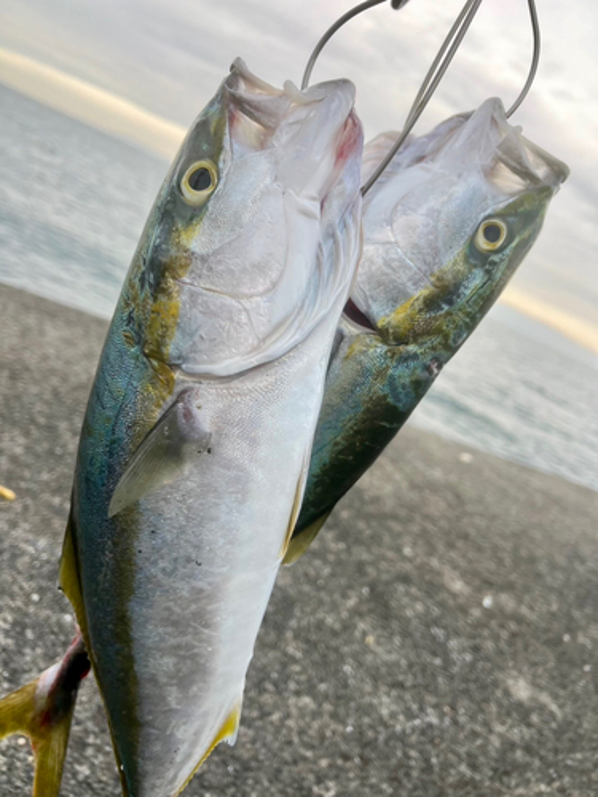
Give an estimate of the overall length of the pectoral fin located at 163,453. [cm] No need to be exact. Reply in plain English.
The overall length of the pectoral fin located at 163,453 works out to 5 centimetres.

The pectoral fin located at 163,453 is how far from the camera? [cm] No need to be exact. Reply in plain English.
The camera is separated from the pectoral fin located at 163,453 by 36 centimetres.

